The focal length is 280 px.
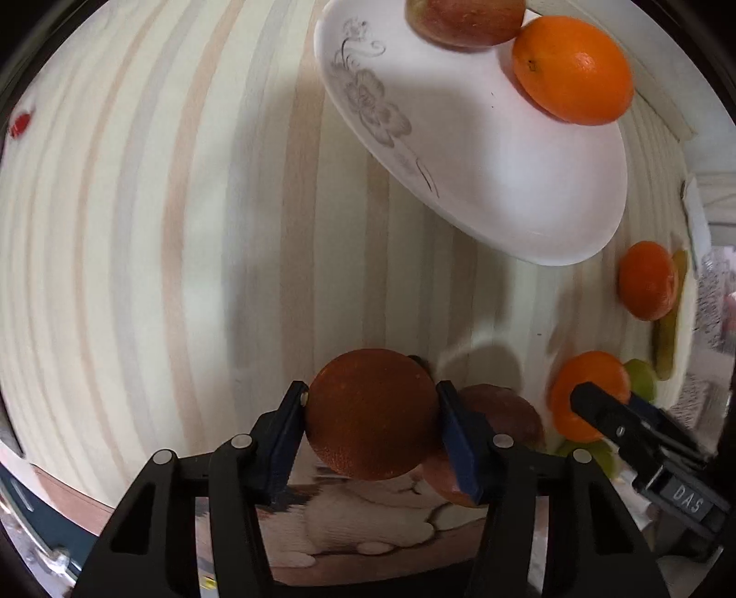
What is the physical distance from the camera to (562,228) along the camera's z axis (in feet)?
0.383

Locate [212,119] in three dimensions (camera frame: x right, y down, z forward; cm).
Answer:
(-7.5, -9.2, 9.5)

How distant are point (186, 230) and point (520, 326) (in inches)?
6.93

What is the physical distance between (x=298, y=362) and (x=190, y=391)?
0.058m

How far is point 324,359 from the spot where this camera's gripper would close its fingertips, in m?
0.025

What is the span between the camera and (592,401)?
0.108 metres

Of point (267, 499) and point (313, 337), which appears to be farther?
point (313, 337)

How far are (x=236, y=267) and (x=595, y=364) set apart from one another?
0.668 feet

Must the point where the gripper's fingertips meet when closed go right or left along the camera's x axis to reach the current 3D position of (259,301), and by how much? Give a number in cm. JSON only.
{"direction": "left", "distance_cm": 4.7}

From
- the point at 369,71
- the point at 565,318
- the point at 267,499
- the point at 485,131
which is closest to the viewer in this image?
the point at 267,499

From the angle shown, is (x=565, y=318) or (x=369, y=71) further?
(x=565, y=318)

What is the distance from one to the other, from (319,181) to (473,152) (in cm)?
7.6

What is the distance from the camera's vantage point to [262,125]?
10.1cm

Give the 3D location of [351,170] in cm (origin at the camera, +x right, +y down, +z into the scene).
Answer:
(-0.8, -6.2, 11.2)

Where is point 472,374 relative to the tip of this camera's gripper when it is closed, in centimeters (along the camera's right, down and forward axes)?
(5.5, -0.2, 0.9)

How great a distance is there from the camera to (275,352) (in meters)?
0.119

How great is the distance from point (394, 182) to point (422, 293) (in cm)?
5.2

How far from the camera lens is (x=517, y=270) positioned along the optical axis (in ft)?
0.445

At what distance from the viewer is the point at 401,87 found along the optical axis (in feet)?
0.335

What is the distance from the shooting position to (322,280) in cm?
11.8

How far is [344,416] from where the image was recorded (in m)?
0.094

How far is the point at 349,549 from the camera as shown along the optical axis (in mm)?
146

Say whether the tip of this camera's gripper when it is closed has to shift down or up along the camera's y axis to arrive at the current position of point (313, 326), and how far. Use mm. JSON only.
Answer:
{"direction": "up", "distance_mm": 29}

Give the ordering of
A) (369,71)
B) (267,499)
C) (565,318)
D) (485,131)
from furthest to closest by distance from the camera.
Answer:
(565,318) > (485,131) > (369,71) > (267,499)

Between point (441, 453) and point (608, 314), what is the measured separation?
0.174m

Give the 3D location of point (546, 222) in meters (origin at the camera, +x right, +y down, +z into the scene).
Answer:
(0.091, -0.046, 0.119)
